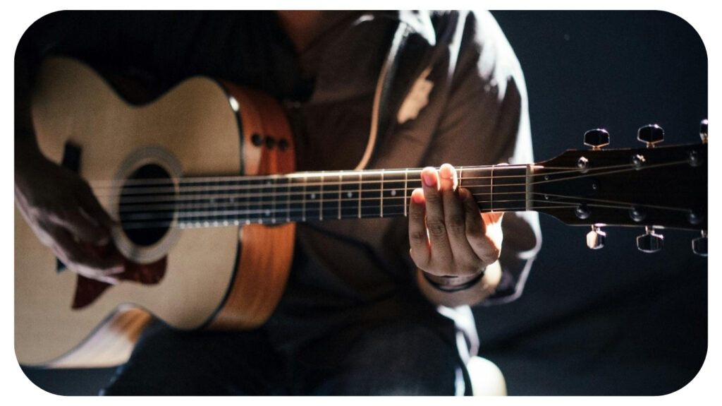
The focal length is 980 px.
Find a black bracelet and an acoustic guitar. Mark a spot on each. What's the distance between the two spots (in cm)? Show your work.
Black bracelet: pixel (454, 286), depth ≈ 120.1 cm
Acoustic guitar: pixel (252, 205), depth ≈ 121.0 cm
Gap across the image ≈ 26.8 cm
Depth gap = 121.0 − 120.1 = 0.9 cm
Total distance = √(gap across the image² + depth gap²) = √(26.8² + 0.9²) = 26.8 cm
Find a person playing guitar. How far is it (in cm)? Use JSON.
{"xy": [333, 126], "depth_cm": 125.4}
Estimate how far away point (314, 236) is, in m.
1.254
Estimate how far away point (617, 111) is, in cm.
117.0
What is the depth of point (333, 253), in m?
1.254
